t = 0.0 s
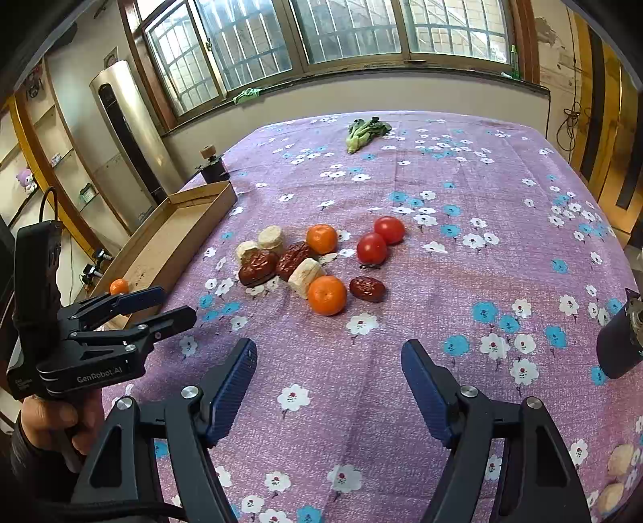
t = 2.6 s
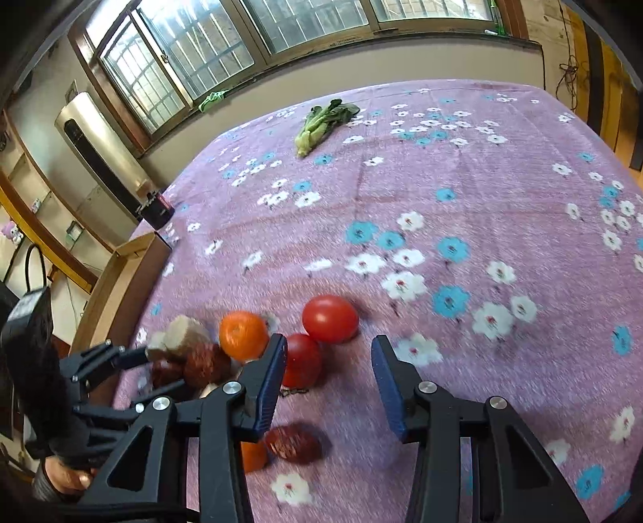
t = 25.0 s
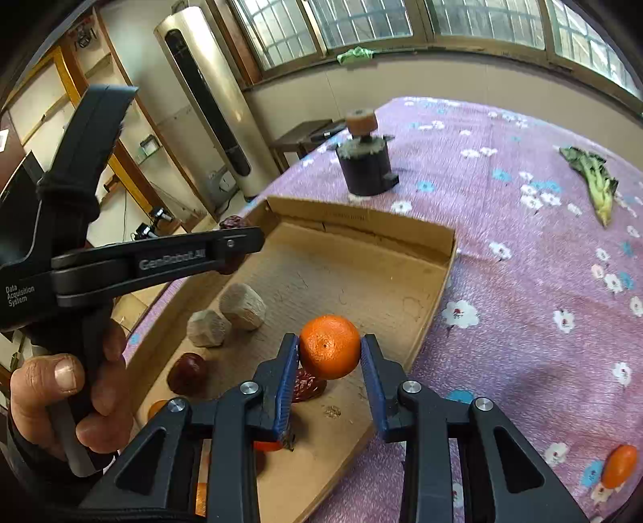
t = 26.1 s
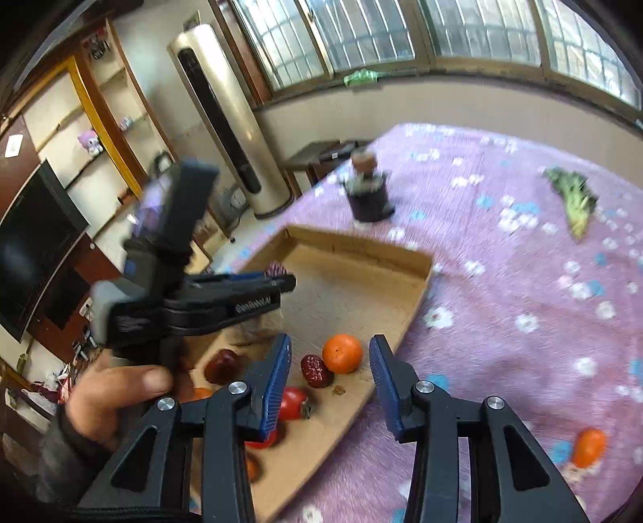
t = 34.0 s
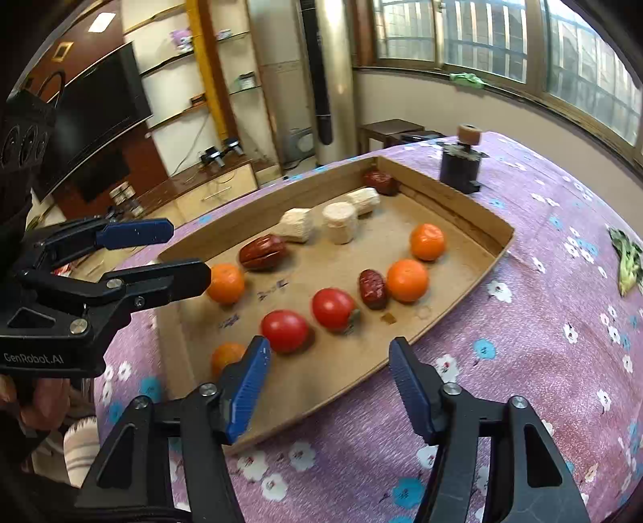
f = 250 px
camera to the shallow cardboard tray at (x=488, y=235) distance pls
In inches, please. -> 8.2 in.
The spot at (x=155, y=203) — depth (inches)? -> 53.0 in.
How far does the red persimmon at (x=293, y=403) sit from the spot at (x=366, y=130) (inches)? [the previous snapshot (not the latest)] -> 58.3 in.
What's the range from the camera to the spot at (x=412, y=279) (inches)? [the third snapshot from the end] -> 7.3 in.
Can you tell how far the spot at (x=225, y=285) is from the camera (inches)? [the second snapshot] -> 8.3 in.
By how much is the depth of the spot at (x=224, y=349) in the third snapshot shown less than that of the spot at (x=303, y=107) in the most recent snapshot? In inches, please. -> 60.4 in.
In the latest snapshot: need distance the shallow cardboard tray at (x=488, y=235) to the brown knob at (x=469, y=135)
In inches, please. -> 5.6 in.
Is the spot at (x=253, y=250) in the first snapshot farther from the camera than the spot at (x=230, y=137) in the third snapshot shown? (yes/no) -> No.
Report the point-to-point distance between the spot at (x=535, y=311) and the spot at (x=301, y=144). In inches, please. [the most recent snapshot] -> 87.5 in.
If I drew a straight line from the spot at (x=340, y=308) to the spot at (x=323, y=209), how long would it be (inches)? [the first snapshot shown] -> 6.1 in.
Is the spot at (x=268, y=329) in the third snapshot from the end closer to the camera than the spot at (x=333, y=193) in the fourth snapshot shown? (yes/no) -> Yes.
